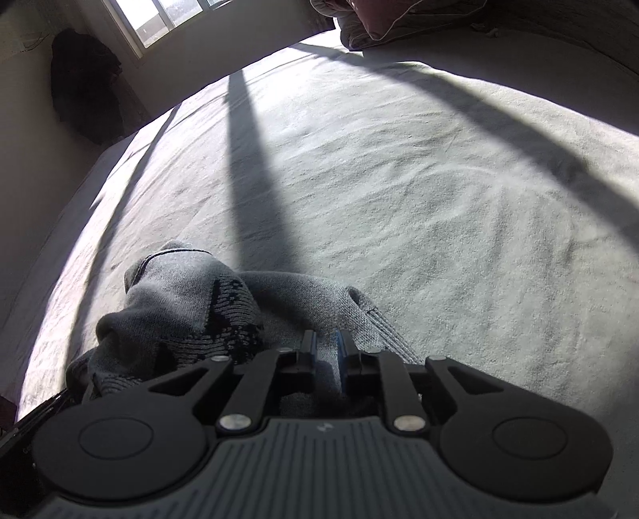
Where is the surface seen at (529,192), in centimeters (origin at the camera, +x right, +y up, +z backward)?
(16.5, 5.8, -19.1)

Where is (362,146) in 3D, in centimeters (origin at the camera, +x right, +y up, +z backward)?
(4.3, 12.9, -30.4)

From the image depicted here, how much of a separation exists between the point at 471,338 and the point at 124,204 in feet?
2.197

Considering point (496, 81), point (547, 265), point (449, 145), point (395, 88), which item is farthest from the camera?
point (395, 88)

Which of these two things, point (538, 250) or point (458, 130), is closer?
point (538, 250)

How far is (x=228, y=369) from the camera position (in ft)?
0.276

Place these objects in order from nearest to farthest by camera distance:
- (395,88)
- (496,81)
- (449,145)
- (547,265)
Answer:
(547,265), (449,145), (496,81), (395,88)

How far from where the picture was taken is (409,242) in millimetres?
206

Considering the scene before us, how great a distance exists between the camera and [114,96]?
62.03 inches

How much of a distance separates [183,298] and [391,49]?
66.0 cm

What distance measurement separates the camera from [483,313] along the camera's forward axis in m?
0.155

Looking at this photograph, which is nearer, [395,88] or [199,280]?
[199,280]

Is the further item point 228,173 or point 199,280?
point 228,173

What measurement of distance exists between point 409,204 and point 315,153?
0.505 feet

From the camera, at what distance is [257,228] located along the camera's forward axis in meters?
0.284

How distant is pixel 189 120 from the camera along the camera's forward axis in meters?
0.759

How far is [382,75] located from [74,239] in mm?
835

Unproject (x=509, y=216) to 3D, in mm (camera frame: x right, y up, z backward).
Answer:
(138, 36, -186)

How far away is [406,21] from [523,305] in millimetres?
711

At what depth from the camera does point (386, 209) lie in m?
0.237

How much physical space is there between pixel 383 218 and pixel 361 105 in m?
0.230

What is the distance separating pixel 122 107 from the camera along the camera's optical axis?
172.4 cm

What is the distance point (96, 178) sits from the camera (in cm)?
97.9
